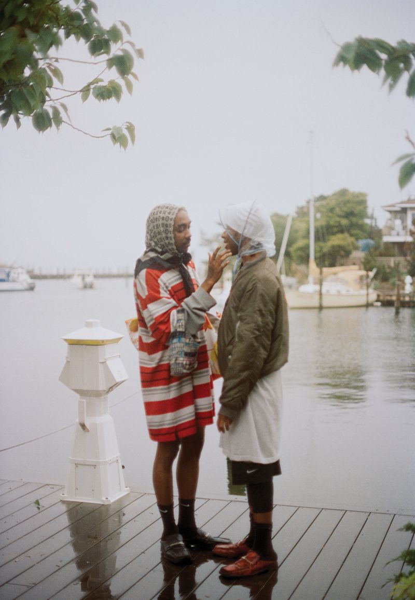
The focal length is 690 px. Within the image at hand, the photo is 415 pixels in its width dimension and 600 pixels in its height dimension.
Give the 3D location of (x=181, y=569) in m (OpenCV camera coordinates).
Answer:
(-0.10, 1.03, 2.62)

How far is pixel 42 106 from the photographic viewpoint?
110 inches

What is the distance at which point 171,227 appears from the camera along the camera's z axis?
261cm

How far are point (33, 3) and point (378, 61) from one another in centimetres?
115

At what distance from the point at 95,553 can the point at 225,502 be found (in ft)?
2.61

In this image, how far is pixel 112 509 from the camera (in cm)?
330

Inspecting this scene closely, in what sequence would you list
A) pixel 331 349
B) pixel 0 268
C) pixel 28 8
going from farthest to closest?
pixel 331 349, pixel 0 268, pixel 28 8

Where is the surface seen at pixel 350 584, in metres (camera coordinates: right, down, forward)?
(0.52, 1.03, 2.47)

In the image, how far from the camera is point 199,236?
32.7m

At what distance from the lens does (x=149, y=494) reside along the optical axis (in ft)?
11.5

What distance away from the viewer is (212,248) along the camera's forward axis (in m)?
30.8

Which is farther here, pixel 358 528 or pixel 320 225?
pixel 320 225

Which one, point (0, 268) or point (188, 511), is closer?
point (188, 511)

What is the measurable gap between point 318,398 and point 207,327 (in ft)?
24.3

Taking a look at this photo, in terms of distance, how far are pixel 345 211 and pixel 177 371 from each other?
1750 inches

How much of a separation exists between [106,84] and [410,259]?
89.0ft

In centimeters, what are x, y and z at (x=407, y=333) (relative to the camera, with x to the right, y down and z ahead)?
(728, 123, 2491)

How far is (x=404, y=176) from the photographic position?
1596mm

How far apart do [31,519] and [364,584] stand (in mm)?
1562

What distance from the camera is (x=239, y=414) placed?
2.49 metres

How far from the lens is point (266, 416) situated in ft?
8.13

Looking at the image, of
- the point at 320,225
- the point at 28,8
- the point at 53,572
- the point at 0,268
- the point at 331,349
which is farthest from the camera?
the point at 320,225
